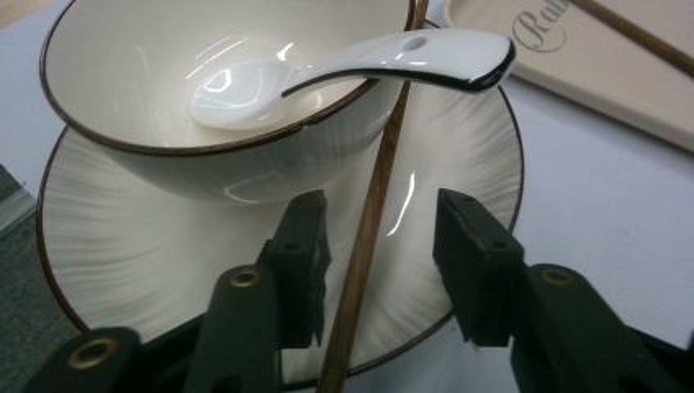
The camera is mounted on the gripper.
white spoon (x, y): (x=344, y=71)
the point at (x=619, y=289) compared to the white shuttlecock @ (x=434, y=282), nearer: no white shuttlecock in this image
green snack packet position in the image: no green snack packet visible
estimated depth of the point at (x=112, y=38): 12.9 centimetres
